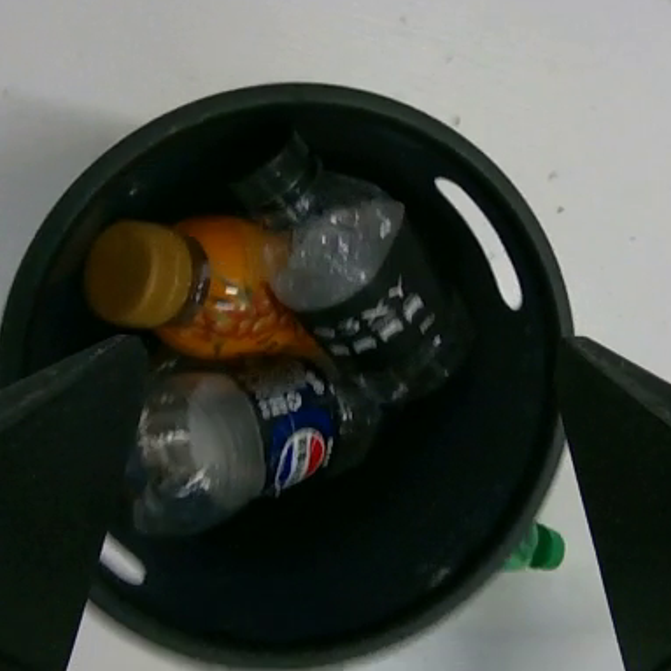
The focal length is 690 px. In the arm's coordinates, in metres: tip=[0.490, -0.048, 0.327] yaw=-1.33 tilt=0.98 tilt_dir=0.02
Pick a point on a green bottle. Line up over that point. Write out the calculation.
Green bottle: pixel (540, 552)
Going straight down, the gripper lands at: (259, 333)
Gap right in the image: about 0.225 m
Gap up in the image: about -0.165 m
Image right, in the arm's axes = (cos(yaw), sin(yaw)) = (cos(-1.33), sin(-1.33)) = (0.238, -0.971)
Image up, in the arm's axes = (-sin(yaw), cos(yaw)) = (0.971, 0.238)
Move = gap right * image right + gap up * image up = 0.225 * (0.238, -0.971) + (-0.165) * (0.971, 0.238) = (-0.107, -0.258) m
Target = tip + move = (0.490, -0.048) + (-0.107, -0.258) = (0.383, -0.306) m
Length of the move = sqrt((-0.107)^2 + (-0.258)^2) = 0.279 m
Already lined up (within 0.02 m)? 0.279 >= 0.02, so no
